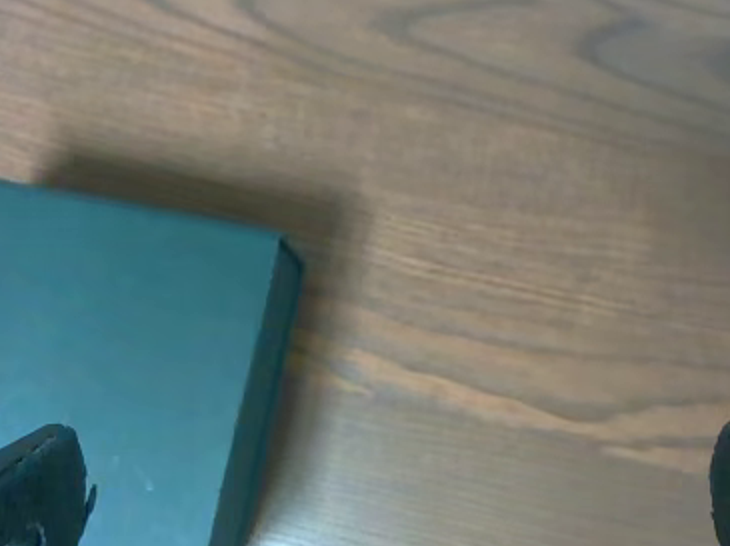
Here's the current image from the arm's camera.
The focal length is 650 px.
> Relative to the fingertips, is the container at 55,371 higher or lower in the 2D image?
higher
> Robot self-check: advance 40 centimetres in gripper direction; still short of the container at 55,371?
no
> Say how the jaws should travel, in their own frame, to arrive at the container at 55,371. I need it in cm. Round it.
16 centimetres left; 12 centimetres down; 19 centimetres forward
